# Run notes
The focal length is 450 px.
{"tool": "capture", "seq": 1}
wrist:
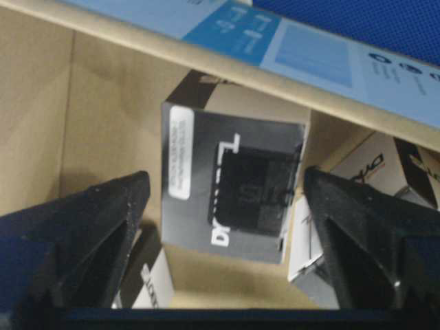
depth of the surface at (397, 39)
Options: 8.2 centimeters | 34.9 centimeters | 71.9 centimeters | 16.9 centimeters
16.9 centimeters
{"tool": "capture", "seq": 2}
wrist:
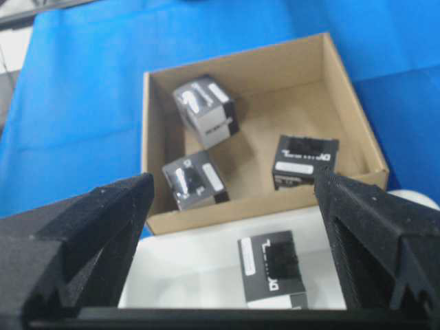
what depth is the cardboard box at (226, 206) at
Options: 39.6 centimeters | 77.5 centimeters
39.6 centimeters
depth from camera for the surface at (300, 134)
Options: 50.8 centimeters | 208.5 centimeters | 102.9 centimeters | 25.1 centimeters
50.8 centimeters
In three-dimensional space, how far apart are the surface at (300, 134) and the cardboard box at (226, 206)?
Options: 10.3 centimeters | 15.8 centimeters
15.8 centimeters
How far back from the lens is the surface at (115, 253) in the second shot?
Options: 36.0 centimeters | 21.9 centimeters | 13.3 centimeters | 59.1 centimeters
13.3 centimeters
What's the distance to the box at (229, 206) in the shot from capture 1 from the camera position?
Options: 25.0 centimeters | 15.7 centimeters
15.7 centimeters
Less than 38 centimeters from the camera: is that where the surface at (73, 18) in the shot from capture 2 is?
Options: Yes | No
No
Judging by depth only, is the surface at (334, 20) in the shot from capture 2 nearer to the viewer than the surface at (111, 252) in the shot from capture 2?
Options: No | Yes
No
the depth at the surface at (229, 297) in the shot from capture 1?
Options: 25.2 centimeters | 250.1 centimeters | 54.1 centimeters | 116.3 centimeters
25.2 centimeters
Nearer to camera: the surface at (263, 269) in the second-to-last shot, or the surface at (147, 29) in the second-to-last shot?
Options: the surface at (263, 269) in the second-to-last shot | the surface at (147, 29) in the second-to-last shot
the surface at (147, 29) in the second-to-last shot
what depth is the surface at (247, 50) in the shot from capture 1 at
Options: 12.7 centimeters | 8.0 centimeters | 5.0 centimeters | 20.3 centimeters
12.7 centimeters
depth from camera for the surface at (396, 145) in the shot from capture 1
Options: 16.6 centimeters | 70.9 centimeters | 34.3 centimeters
16.6 centimeters
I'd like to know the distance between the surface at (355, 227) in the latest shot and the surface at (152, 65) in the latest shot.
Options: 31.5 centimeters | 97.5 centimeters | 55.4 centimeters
55.4 centimeters
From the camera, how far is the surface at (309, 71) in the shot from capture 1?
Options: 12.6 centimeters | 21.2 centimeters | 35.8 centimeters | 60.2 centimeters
12.6 centimeters
